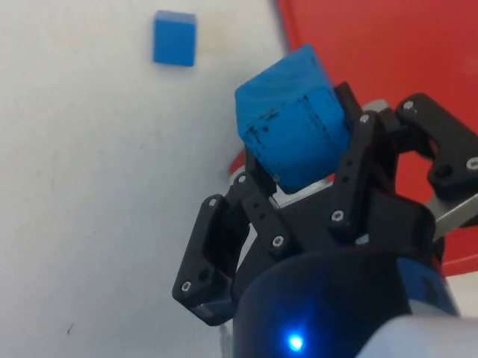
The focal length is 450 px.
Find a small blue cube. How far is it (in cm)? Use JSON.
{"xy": [173, 38], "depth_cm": 30.1}
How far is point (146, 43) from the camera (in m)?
0.330
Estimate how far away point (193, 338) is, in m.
0.492
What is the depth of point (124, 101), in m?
0.351
